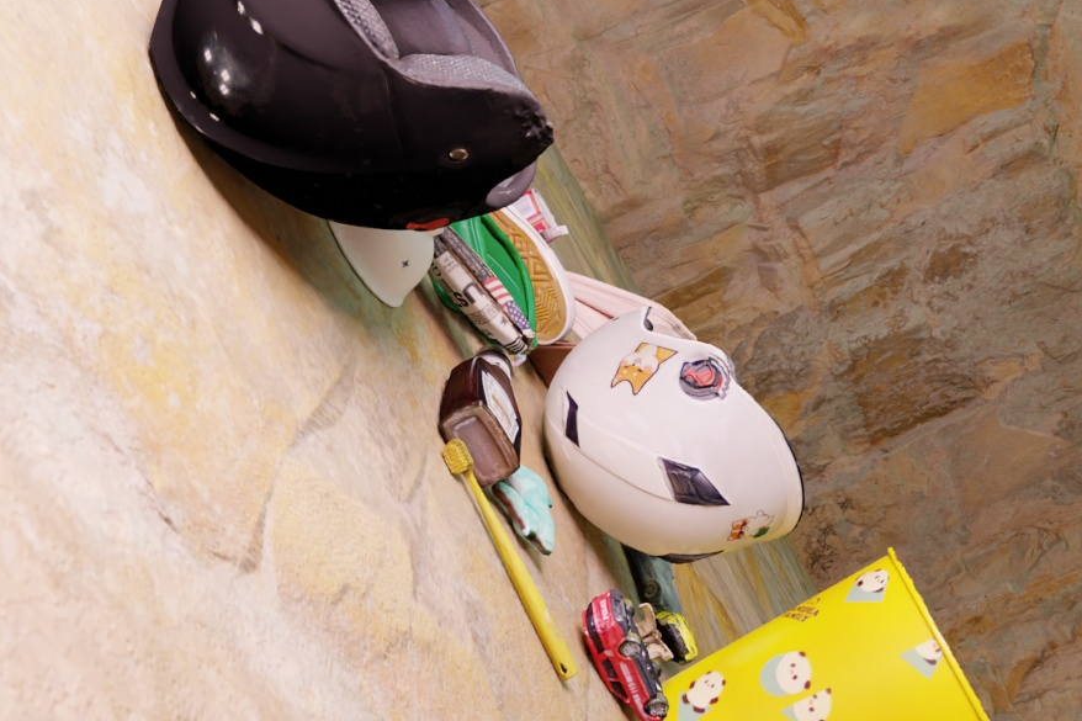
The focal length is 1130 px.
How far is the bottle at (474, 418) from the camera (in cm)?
93.7
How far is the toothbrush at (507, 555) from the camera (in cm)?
82.3
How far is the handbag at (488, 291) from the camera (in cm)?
110.2
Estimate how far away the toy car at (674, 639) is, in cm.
112.4
